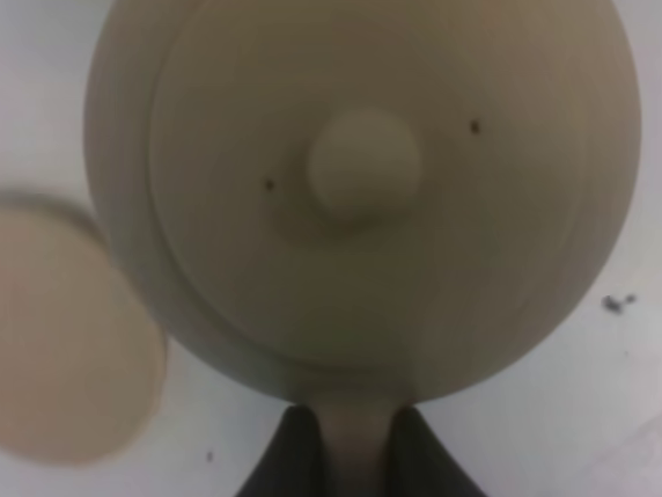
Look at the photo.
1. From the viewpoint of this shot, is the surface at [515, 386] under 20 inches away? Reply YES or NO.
YES
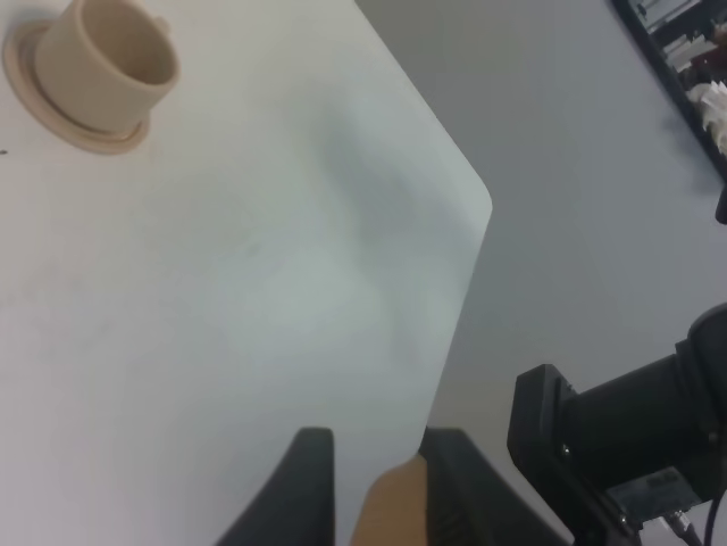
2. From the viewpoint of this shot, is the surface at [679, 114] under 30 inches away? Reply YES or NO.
NO
